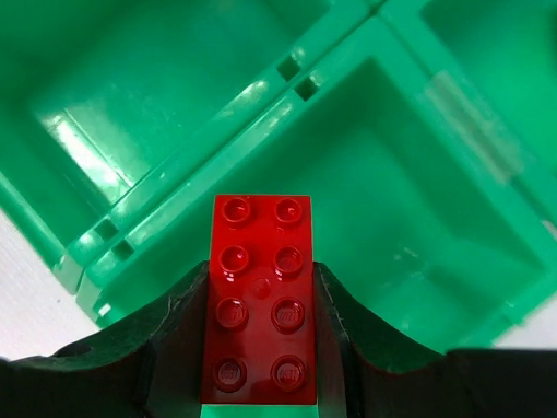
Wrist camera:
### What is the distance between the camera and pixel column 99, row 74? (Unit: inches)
~9.1 inches

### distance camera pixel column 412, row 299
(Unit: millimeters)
~215 millimeters

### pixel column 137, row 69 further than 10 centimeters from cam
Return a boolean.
true

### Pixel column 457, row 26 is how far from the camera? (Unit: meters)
~0.222 meters

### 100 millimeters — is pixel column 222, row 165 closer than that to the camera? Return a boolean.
false

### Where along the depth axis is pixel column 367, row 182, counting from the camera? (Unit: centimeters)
~23.0 centimeters

